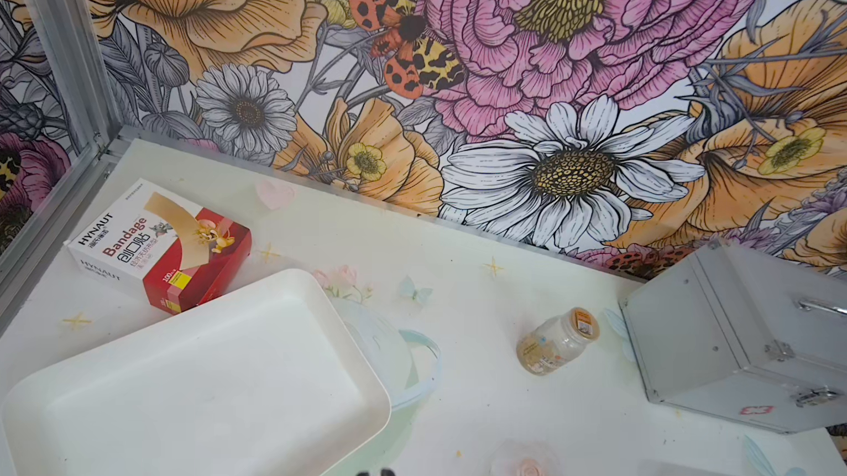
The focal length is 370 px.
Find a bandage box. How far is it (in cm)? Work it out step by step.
Pixel: (163, 249)
Edge pixels: (134, 296), (182, 198)
Span in the image = √((182 − 134)² + (296 − 198)²) = 109 px
Actual span ≈ 11.0 cm
Depth = focal length × actual span ÷ span in the image = 370 × 11.0 ÷ 109 = 37.3 cm
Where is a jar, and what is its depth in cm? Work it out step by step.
Pixel: (557, 341)
Edge pixels: (520, 363), (595, 318)
Span in the image = √((595 − 520)² + (363 − 318)²) = 87 px
Actual span ≈ 10.3 cm
Depth = focal length × actual span ÷ span in the image = 370 × 10.3 ÷ 87 = 43.8 cm
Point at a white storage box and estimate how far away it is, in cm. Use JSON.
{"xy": [763, 344], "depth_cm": 40.6}
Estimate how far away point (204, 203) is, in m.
0.474
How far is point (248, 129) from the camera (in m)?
0.521
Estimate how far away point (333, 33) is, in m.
0.415
